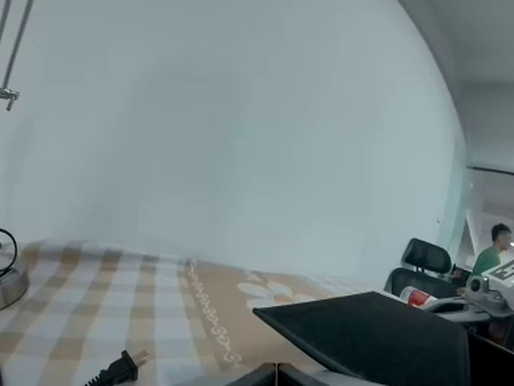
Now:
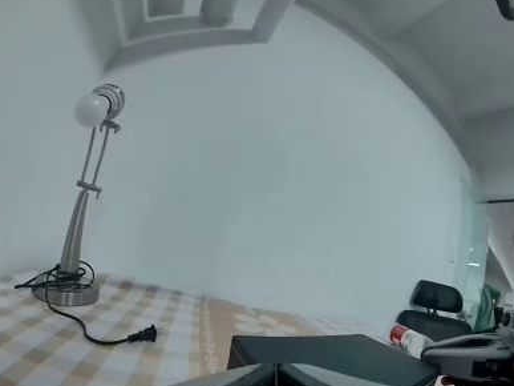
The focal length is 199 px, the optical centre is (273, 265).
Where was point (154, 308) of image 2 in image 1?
[119, 290]
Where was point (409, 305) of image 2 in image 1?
[401, 263]
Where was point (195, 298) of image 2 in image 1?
[178, 264]
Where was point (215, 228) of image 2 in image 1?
[201, 160]
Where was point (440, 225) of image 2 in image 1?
[434, 184]
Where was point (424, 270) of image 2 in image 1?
[414, 229]
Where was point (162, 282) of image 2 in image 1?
[125, 246]
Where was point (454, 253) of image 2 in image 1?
[441, 214]
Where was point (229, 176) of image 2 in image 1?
[222, 87]
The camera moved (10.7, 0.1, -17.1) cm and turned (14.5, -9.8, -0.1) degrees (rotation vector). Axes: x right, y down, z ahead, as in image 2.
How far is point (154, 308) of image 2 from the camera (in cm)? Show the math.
Match in image 1: (119, 290)
Lens distortion: too large to triangulate
Estimated depth ~ 45.2 cm
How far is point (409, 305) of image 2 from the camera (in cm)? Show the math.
Match in image 1: (401, 263)
Lens distortion: too large to triangulate
Estimated depth ~ 111.9 cm
